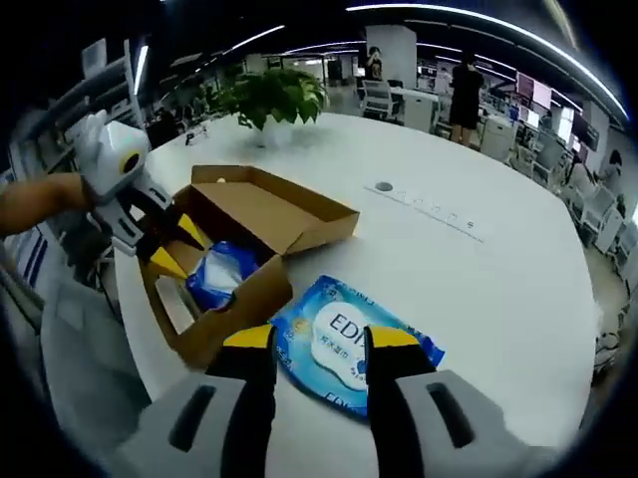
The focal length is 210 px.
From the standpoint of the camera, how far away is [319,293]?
0.777 ft

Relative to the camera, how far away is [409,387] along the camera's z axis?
0.158ft

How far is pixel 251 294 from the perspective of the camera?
0.666 feet

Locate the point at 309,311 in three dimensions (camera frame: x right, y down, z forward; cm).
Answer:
(-1.1, 8.3, 22.0)

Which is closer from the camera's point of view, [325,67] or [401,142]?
[401,142]

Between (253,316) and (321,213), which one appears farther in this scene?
(321,213)

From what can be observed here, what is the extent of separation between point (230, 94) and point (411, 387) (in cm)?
79.6

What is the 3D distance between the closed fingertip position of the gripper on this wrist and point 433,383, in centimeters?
8.4

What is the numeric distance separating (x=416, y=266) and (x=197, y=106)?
269.85 inches

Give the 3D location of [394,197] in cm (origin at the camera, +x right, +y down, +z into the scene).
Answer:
(15.9, -8.1, 42.5)

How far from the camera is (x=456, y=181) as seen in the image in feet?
1.550

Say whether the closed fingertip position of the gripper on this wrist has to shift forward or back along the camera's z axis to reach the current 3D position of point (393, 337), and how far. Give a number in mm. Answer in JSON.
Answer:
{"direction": "back", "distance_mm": 38}

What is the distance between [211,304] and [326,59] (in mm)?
6363

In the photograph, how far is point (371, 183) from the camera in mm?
470

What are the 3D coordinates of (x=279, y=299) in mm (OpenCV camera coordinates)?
(-49, 79, 246)

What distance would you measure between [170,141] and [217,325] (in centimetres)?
167.8

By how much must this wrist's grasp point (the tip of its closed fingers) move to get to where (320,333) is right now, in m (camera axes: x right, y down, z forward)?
(-0.010, 0.046, 0.074)

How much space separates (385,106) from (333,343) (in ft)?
11.023

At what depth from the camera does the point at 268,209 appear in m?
0.340

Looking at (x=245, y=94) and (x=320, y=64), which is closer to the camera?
(x=245, y=94)

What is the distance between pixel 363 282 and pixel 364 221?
0.130 metres

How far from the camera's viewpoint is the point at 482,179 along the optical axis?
0.486m

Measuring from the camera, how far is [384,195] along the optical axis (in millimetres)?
434

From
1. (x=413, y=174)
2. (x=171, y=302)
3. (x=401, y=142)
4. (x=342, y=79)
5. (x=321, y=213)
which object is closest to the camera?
(x=171, y=302)

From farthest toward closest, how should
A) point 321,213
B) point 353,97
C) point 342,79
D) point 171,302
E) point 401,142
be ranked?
point 342,79
point 353,97
point 401,142
point 321,213
point 171,302

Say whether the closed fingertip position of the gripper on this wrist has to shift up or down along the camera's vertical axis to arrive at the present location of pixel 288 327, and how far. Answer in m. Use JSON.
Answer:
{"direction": "down", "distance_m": 0.042}

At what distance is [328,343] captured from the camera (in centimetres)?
19.3
